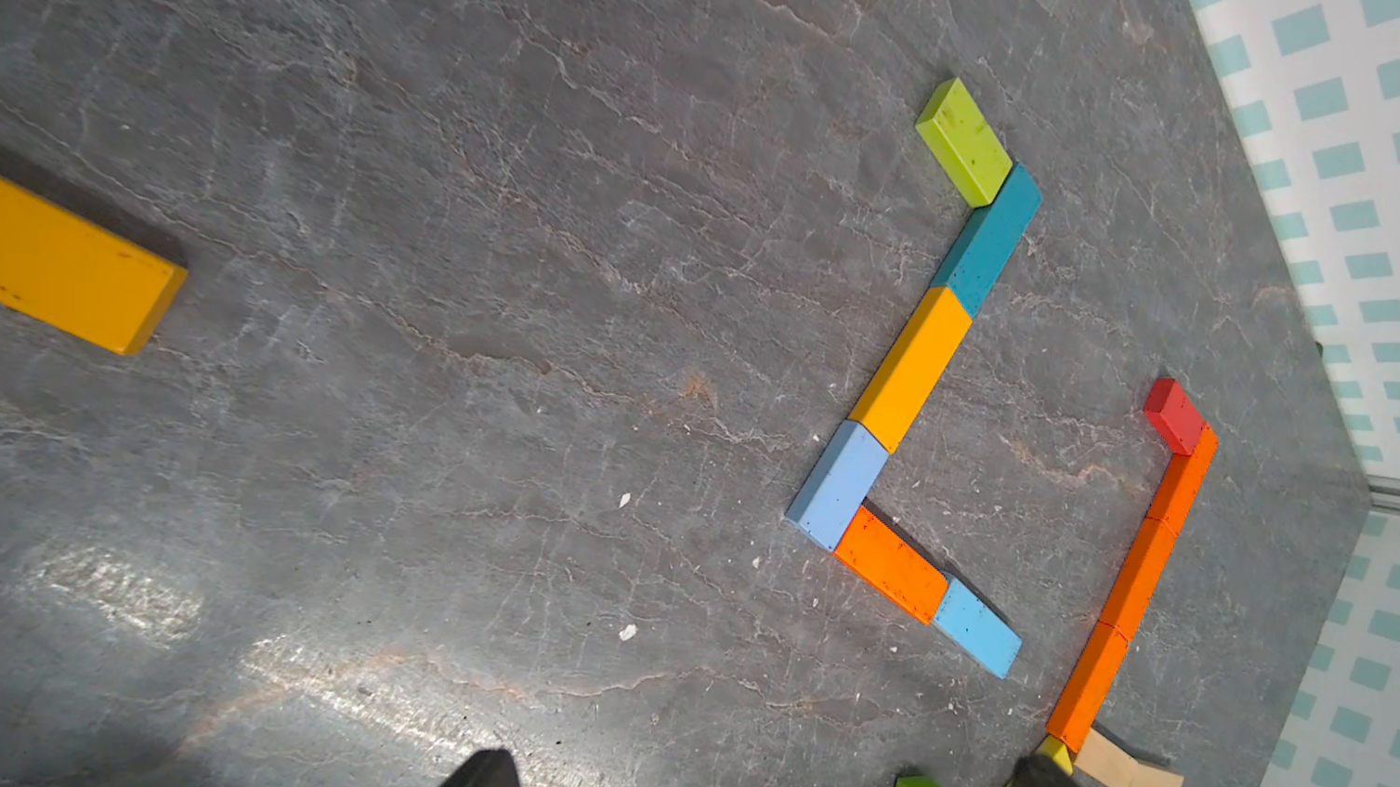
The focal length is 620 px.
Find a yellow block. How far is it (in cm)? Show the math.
Position in the image: (896, 393)
Edges: (871, 434), (955, 298)
Span in the image = sqrt((955 - 871)^2 + (434 - 298)^2) = 160 px
Real span: about 8.9 cm
Distance from the camera = focal length * real span / span in the image = 620 * 8.9 / 160 = 34.5 cm
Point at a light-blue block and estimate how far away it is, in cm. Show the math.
Position in the image: (854, 459)
Edges: (808, 535), (869, 432)
Span in the image = sqrt((869 - 808)^2 + (535 - 432)^2) = 120 px
Real span: about 6.1 cm
Distance from the camera = focal length * real span / span in the image = 620 * 6.1 / 120 = 31.5 cm
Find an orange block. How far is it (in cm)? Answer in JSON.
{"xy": [878, 556], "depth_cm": 34.7}
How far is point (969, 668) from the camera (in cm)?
41.8
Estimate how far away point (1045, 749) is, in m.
0.465
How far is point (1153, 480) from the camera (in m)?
0.504
